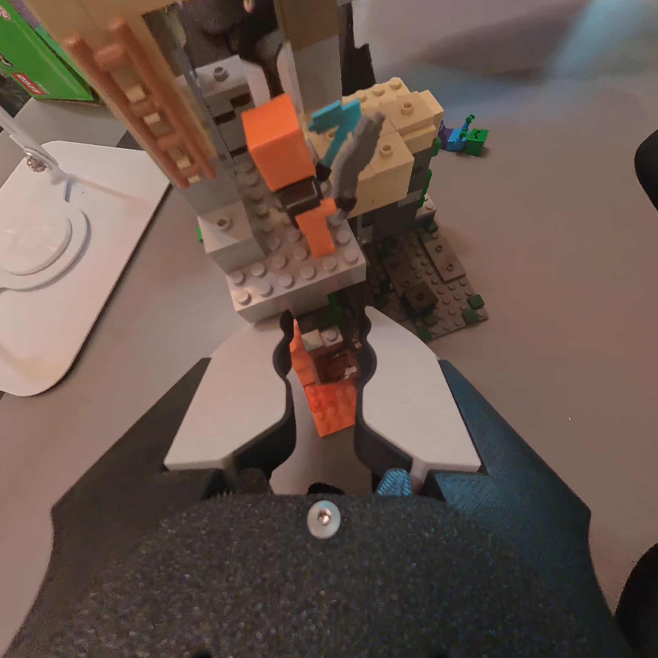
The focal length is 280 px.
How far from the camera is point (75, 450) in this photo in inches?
7.15

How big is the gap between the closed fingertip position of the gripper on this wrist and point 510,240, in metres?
0.15

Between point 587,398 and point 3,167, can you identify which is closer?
point 587,398

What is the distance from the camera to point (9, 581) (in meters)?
0.16

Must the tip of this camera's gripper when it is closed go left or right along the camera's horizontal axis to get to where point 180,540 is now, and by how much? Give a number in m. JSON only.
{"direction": "left", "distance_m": 0.023}

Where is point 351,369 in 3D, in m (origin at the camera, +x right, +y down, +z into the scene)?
(0.012, 0.022, 0.150)

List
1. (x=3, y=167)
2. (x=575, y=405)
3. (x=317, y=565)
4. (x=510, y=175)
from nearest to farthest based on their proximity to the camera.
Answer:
(x=317, y=565) < (x=575, y=405) < (x=510, y=175) < (x=3, y=167)

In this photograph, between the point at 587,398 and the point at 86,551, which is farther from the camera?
the point at 587,398

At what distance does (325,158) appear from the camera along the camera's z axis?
90 mm

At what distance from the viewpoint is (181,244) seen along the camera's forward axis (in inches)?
8.88

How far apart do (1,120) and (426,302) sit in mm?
341

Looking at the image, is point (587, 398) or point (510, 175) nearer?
point (587, 398)

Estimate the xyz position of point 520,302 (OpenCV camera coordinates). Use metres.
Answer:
(0.127, -0.018, 0.183)

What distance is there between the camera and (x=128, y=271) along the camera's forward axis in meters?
0.22

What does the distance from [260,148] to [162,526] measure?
0.253 ft

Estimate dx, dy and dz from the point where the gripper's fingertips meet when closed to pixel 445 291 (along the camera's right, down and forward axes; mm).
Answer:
(81, -16, 46)

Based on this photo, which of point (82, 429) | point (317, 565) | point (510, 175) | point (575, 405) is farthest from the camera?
point (510, 175)

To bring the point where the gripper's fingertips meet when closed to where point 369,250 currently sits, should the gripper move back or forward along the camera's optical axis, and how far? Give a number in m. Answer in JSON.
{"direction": "forward", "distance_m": 0.055}

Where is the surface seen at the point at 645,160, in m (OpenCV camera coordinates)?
(0.227, -0.121, 0.198)

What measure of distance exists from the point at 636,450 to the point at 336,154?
0.707ft

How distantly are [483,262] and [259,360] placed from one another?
0.18 metres

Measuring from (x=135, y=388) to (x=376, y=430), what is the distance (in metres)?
0.19

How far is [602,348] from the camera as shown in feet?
0.56

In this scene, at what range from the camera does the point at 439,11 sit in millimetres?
283

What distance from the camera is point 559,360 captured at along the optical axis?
170mm

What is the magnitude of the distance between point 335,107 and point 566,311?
0.19 metres

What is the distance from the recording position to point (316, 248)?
9.2 centimetres
